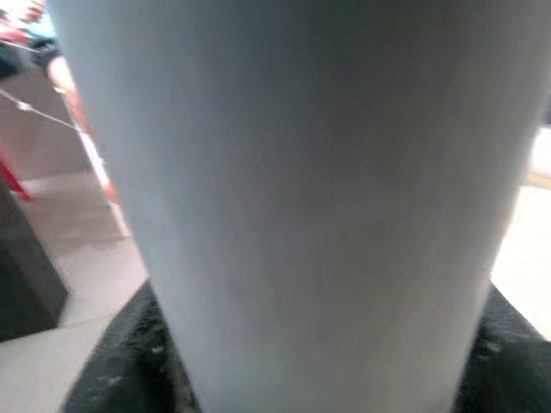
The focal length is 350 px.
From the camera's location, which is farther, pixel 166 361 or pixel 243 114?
pixel 166 361

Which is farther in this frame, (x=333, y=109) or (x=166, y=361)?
(x=166, y=361)

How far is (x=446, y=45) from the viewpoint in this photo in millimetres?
40

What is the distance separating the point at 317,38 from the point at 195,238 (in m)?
0.033

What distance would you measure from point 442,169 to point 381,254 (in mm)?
14

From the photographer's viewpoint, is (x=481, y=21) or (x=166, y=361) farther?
(x=166, y=361)

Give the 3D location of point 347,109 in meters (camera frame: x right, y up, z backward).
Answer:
(0.009, 0.011, -0.043)

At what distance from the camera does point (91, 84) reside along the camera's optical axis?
0.050 m

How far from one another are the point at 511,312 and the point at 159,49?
0.243 feet

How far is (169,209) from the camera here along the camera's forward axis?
0.053m

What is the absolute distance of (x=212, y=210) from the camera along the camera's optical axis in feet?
0.165

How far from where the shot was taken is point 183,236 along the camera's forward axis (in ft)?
0.177

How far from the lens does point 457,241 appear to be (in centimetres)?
5.2

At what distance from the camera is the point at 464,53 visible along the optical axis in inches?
1.60

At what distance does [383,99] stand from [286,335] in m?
0.040

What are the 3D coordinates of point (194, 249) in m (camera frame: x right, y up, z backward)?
(-0.013, -0.007, -0.054)

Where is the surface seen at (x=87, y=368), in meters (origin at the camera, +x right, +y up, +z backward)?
(-0.034, -0.029, -0.062)

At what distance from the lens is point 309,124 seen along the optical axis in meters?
0.044

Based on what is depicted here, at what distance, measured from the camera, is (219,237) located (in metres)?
0.052

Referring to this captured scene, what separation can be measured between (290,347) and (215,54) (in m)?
0.047

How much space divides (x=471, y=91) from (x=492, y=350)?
0.048m
